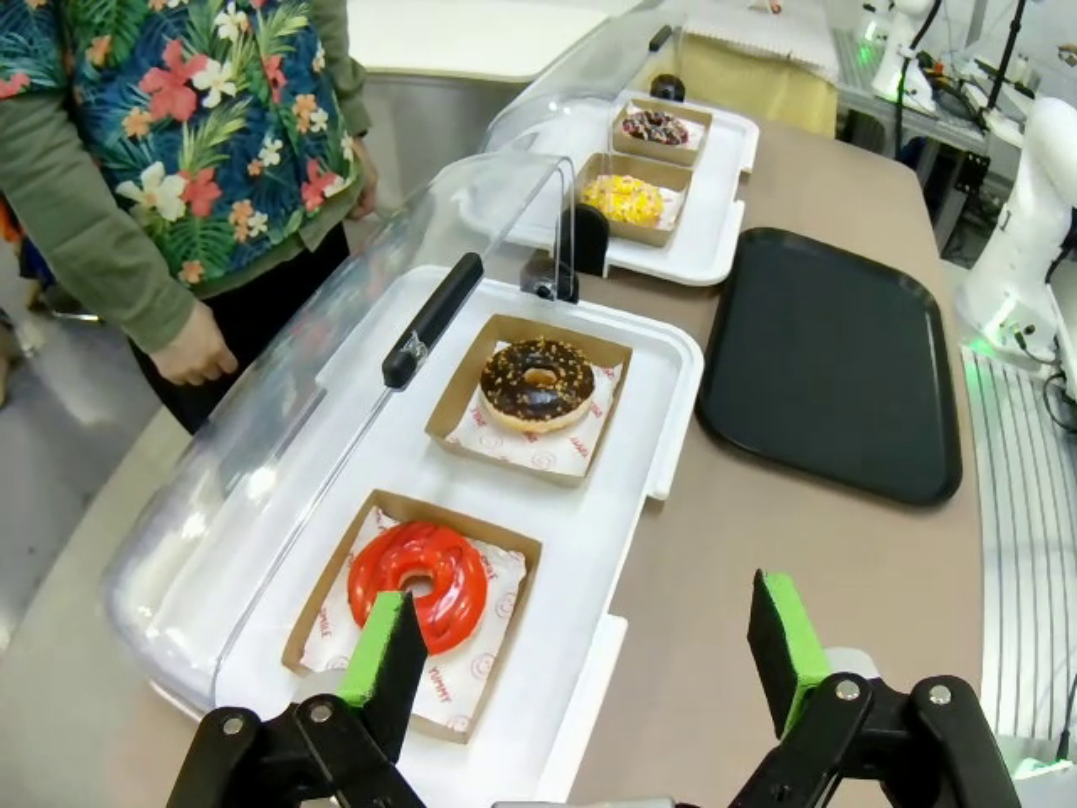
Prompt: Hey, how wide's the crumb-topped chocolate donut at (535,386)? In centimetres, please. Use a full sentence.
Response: Edge to edge, the crumb-topped chocolate donut at (535,386) spans 9.2 centimetres.

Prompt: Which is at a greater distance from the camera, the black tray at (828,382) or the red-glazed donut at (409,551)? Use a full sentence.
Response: Comparing the red-glazed donut at (409,551) and the black tray at (828,382), the more distant object is the black tray.

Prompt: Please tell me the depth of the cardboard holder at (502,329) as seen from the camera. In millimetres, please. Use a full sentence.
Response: From where the picture was taken, the cardboard holder at (502,329) is about 544 millimetres away.

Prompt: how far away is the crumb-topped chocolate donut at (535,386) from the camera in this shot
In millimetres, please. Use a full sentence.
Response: Relative to the camera, the crumb-topped chocolate donut at (535,386) sits at a depth of 495 millimetres.

